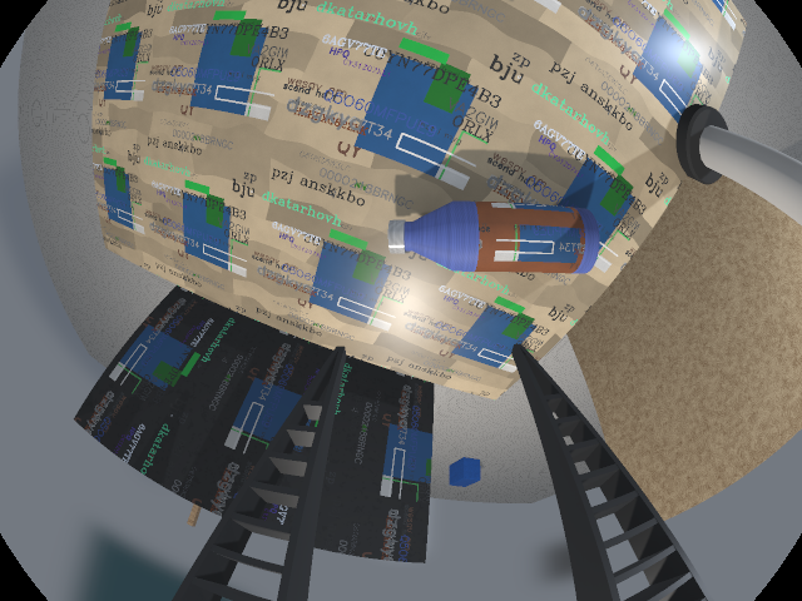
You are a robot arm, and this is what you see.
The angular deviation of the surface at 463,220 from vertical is 41°.
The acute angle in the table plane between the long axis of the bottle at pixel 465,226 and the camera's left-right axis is 4°.
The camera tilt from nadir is 38°.
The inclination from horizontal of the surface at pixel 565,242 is 21°.
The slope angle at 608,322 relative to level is 90°.
